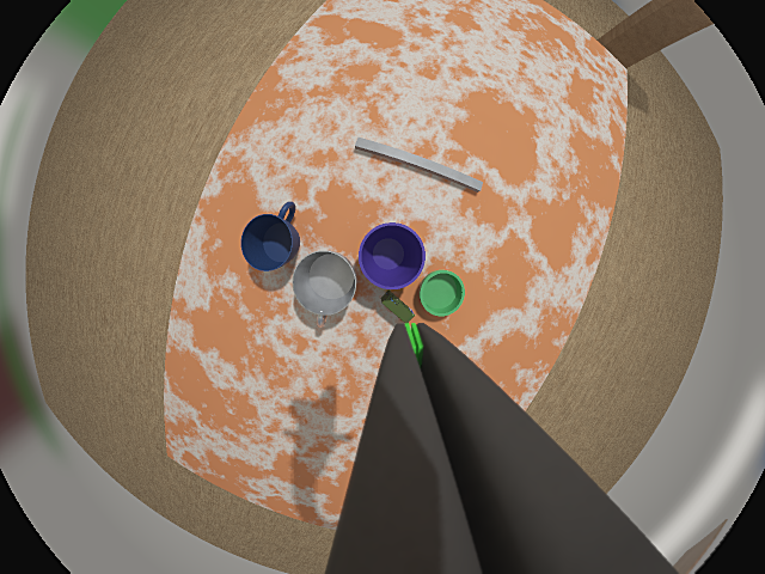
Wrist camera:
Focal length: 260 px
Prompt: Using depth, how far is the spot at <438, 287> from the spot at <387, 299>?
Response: 93 millimeters

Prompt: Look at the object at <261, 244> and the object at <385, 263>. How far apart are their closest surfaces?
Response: 94 millimeters

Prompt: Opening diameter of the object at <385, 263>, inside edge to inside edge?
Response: 83 millimeters

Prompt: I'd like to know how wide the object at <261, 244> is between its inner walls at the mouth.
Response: 80 millimeters

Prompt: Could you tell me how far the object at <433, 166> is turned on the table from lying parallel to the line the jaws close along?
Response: 18 deg

